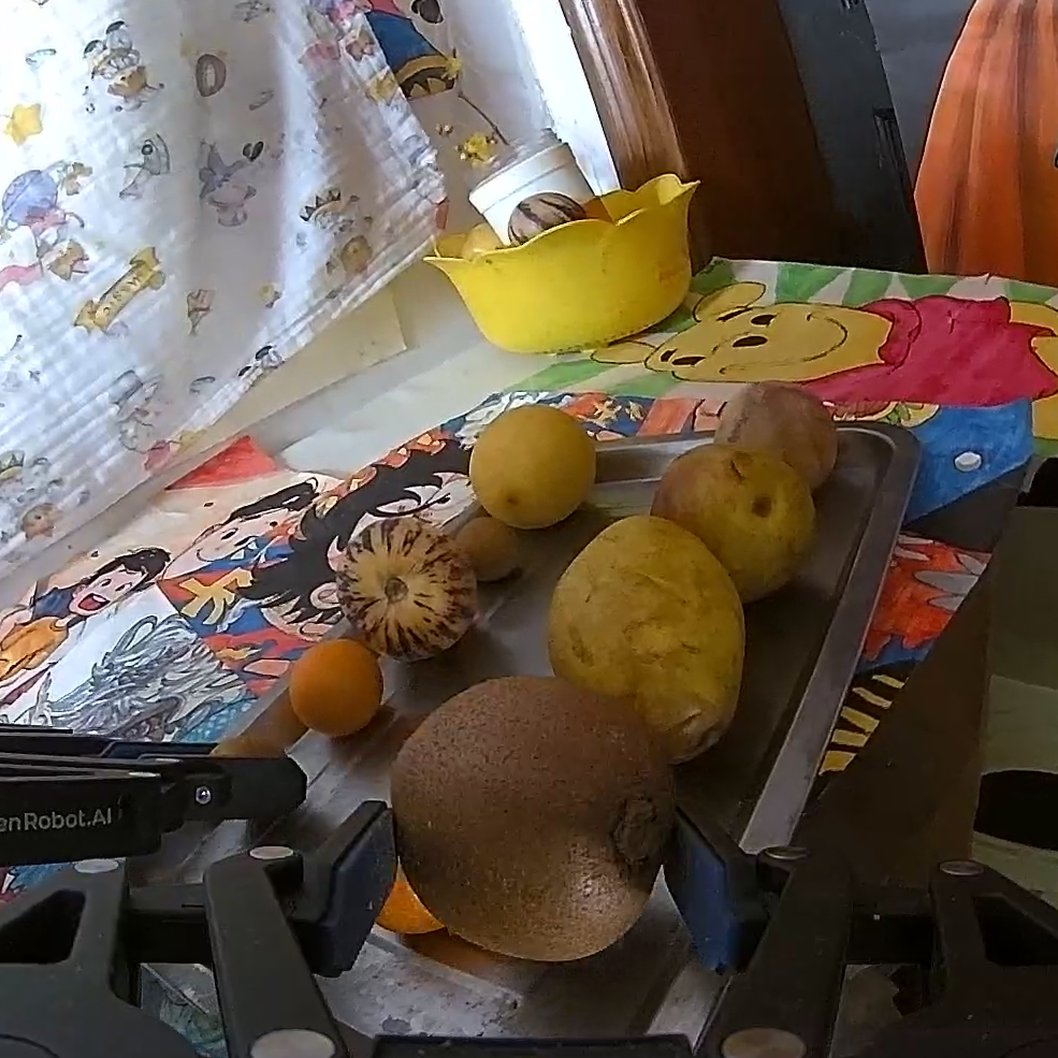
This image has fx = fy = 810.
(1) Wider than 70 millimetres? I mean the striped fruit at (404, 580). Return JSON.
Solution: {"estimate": false}
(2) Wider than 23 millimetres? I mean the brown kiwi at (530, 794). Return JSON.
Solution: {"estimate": true}
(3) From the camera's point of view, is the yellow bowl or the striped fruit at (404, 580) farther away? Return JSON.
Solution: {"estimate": "yellow bowl"}
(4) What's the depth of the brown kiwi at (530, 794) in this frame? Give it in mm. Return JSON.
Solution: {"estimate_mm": 120}
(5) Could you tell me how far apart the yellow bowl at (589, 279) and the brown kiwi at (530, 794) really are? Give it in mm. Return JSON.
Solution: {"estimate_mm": 457}
